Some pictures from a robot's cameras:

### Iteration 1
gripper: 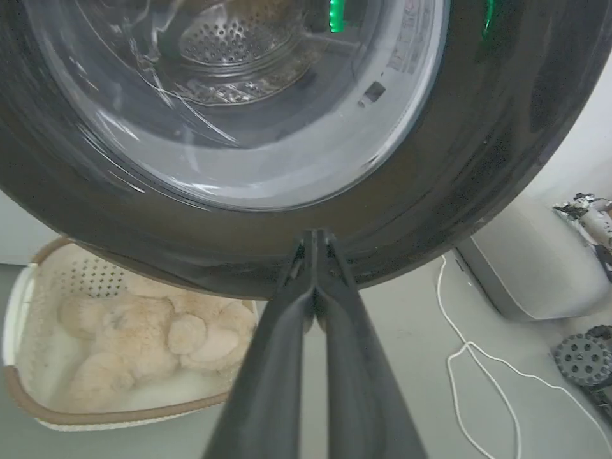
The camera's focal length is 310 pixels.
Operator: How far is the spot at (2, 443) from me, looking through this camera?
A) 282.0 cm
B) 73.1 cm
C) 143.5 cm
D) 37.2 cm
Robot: D
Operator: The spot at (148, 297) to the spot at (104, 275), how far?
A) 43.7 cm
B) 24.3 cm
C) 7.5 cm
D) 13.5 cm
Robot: C

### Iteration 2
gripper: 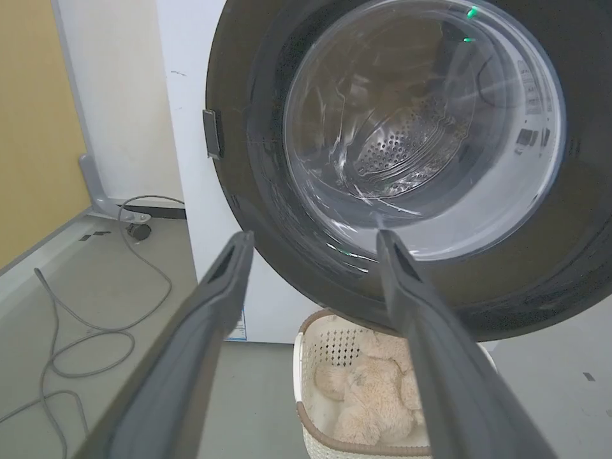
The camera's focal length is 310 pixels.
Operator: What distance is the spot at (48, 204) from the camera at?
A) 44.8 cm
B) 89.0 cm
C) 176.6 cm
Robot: B
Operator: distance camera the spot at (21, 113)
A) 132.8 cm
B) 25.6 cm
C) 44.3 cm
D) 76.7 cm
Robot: D
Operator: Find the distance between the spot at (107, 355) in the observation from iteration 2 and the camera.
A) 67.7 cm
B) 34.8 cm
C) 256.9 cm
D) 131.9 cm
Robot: A

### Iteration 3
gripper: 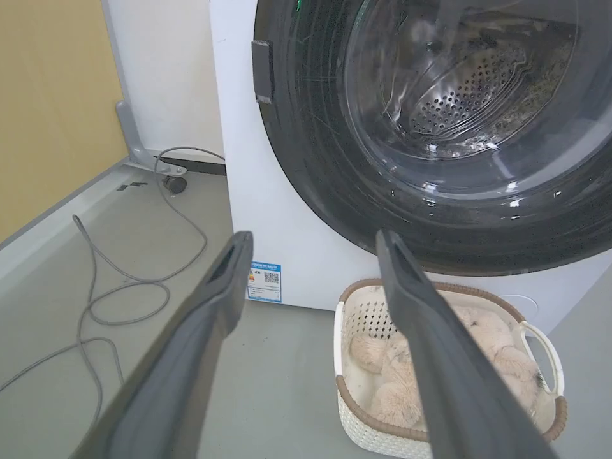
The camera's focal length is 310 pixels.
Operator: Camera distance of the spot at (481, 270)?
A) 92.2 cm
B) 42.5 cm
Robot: B
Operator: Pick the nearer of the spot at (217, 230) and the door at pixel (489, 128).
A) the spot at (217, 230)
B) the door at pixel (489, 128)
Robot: B
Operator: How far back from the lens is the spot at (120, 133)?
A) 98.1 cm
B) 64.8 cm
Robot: A
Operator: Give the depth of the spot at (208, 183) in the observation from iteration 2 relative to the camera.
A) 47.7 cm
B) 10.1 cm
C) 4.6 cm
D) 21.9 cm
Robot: A

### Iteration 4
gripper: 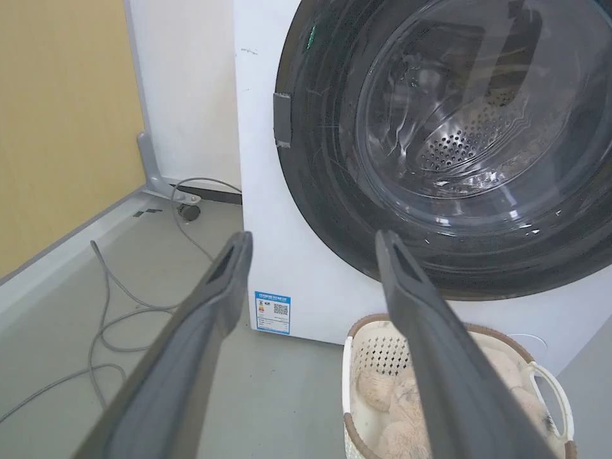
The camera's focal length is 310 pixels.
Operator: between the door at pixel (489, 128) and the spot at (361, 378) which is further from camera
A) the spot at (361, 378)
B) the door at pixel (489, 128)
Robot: A
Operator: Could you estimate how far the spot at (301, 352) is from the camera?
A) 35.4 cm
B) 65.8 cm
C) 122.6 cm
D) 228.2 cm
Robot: B
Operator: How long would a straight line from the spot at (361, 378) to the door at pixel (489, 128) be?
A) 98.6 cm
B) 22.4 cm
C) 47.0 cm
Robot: C
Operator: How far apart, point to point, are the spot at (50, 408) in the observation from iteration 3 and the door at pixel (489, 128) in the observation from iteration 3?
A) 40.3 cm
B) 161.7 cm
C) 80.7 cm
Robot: C
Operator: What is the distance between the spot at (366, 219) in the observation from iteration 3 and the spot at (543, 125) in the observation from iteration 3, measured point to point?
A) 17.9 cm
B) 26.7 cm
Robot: B
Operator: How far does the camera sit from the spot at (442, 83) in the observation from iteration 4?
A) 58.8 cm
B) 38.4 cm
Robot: B
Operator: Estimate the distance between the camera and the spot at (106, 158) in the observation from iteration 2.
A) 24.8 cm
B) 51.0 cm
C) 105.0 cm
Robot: C
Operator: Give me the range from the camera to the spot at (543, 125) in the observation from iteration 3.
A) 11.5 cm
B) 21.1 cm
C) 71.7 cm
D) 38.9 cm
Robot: D
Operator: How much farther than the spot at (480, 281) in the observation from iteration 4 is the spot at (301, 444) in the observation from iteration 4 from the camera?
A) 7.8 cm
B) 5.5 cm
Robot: A
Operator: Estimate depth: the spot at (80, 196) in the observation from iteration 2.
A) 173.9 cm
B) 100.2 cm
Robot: B
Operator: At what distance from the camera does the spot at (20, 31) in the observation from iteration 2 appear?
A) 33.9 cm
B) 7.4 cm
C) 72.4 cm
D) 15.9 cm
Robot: C
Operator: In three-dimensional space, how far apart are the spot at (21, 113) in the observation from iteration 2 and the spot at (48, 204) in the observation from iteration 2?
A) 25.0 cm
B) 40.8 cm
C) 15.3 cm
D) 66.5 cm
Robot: A
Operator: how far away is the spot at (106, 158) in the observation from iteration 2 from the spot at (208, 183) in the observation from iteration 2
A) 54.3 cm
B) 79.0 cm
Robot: B
